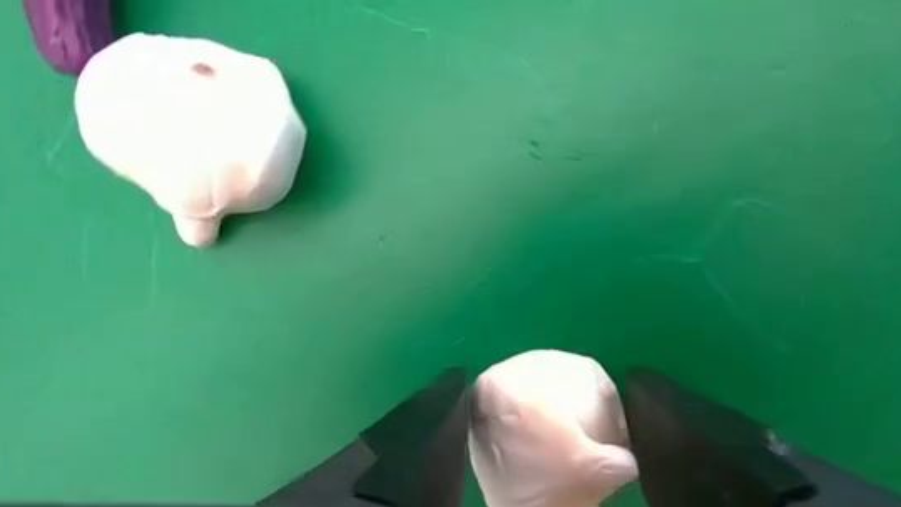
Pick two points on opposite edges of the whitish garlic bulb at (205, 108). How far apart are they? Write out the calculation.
True span ≈ 3.2 cm
Edges: (135, 183), (255, 55)
Apparent span = √((255 - 135)² + (183 - 55)²) = 175 px
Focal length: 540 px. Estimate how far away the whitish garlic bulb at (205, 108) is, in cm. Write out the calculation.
Distance = focal length · true span / apparent span = 540 · 3.2 / 175 = 9.9 cm
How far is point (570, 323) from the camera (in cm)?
11.6
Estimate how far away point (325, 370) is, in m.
0.122
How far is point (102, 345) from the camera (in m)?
0.126
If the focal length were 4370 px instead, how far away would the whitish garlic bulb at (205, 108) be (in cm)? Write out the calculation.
Distance = focal length · true span / apparent span = 4370 · 3.2 / 175 = 79.9 cm
